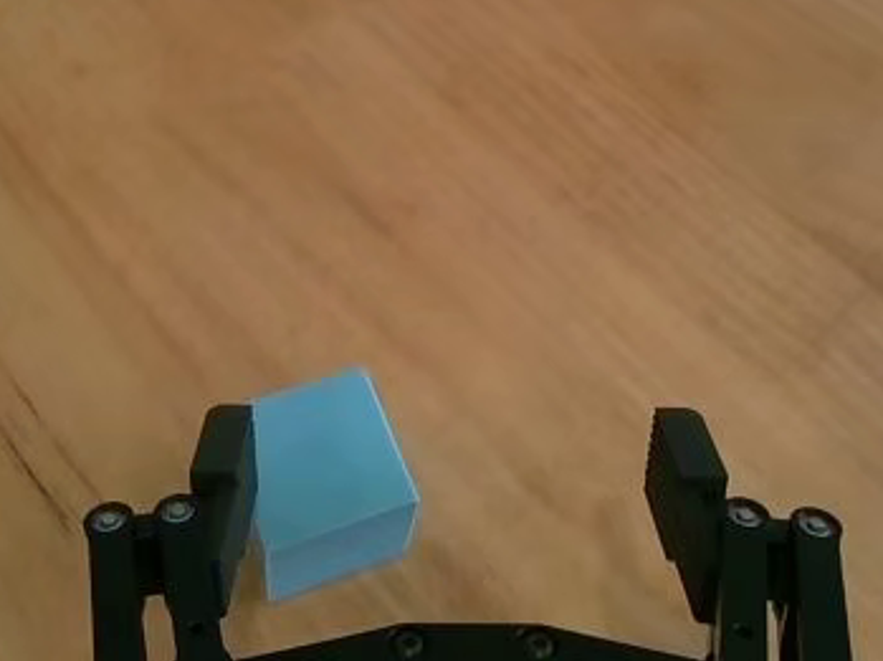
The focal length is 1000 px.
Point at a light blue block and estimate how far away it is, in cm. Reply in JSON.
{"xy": [337, 497], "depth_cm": 18.4}
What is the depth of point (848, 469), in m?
0.228
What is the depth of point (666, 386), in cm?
23.8
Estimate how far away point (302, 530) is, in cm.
18.0
